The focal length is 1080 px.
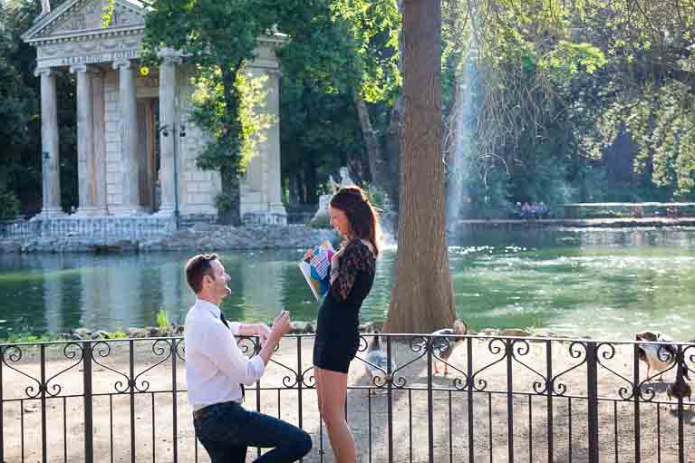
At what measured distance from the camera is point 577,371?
12.2m

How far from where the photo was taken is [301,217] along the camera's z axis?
53.6 meters

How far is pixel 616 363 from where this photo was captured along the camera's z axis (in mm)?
12867

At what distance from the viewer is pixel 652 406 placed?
1020 centimetres

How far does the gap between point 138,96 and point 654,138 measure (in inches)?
1606

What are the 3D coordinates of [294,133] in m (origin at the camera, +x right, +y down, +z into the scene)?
(-2.86, -5.32, 59.06)

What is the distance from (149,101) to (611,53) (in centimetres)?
4527

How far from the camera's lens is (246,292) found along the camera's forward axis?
83.1 ft

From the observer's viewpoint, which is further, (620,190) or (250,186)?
(620,190)

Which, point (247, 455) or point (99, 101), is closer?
point (247, 455)

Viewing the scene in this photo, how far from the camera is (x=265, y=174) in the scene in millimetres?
52794

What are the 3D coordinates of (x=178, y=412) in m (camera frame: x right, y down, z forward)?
(-1.60, 1.72, 10.27)

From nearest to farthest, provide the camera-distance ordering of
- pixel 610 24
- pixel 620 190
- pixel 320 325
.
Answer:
pixel 320 325, pixel 610 24, pixel 620 190

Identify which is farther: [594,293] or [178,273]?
[178,273]

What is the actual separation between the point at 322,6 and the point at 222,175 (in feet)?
32.9

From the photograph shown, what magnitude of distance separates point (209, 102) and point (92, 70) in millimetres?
14183

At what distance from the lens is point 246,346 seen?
8.26m

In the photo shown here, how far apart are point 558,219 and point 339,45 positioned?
21203 millimetres

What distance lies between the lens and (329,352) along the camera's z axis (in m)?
6.34

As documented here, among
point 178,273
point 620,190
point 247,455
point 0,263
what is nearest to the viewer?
point 247,455

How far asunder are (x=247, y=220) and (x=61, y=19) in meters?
14.7

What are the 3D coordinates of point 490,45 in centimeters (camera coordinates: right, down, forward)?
(195, -253, 1488)

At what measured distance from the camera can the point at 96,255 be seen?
4398 cm
